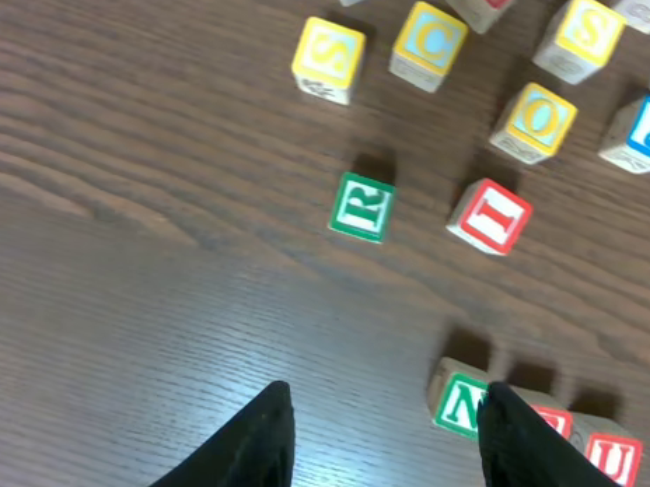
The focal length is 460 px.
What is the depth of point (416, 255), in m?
0.263
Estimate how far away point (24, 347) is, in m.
0.250
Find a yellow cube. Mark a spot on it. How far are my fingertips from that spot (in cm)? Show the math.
Where the fingertips would meet: at (378, 408), depth ≈ 9.5 cm
Yellow cube: at (328, 59), depth ≈ 22.7 cm
Forward = object depth − fingertip depth = 22.7 − 9.5 = 13.2 cm
Right of the fingertips ≈ -2.6 cm
Down from the fingertips ≈ -12.8 cm
Total distance = √(forward² + right² + down²) = √(13.2² + (-2.6)² + (-12.8)²) = 18.6 cm
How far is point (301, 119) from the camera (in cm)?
25.6
